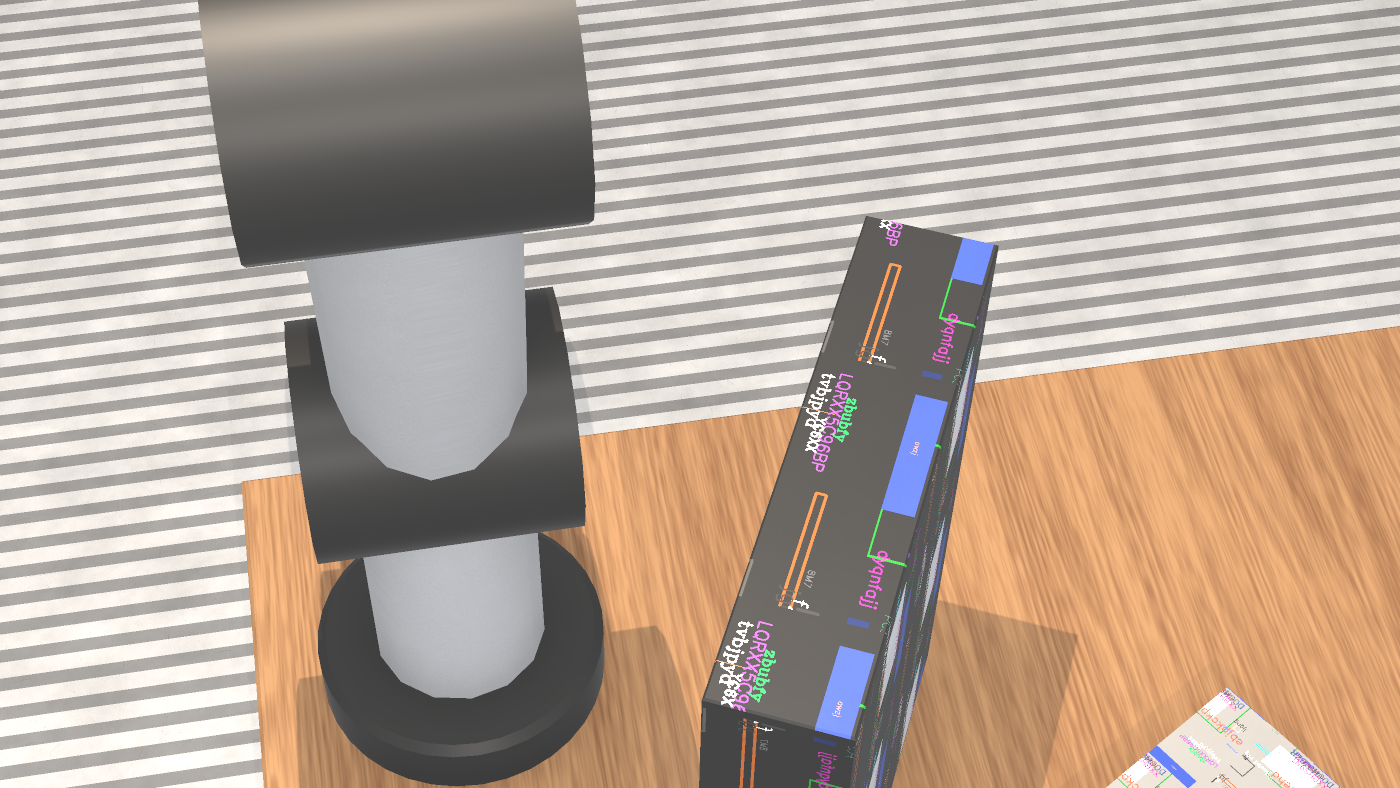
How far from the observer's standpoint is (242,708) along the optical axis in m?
1.933

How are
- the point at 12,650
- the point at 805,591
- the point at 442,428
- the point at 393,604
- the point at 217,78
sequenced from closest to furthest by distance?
1. the point at 217,78
2. the point at 805,591
3. the point at 442,428
4. the point at 393,604
5. the point at 12,650

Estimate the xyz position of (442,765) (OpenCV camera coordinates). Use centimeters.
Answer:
(-11.6, 16.8, 105.7)

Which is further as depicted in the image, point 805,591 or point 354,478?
point 354,478

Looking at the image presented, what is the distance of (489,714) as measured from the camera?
106.0cm

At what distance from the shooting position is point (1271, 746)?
42.11 inches

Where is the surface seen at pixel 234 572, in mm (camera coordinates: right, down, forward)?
(-401, 154, 2016)

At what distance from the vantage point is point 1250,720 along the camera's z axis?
1.078m

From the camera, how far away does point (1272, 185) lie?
231.5 centimetres

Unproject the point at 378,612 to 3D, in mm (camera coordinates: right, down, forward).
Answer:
(-143, 97, 1040)

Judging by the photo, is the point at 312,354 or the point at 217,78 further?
the point at 312,354

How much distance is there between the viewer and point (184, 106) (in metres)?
2.360

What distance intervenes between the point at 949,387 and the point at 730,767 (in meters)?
0.160

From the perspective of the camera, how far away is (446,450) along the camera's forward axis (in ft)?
2.946

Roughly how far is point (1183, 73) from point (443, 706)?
1555mm

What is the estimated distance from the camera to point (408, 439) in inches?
34.93

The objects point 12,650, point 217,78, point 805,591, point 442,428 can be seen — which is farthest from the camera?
point 12,650

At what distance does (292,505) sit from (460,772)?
0.186 m

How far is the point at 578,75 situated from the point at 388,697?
0.450m

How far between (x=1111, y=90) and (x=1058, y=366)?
373mm

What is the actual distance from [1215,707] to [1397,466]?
0.647ft

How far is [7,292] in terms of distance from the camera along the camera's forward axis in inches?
86.84

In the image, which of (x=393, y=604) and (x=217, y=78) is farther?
(x=393, y=604)
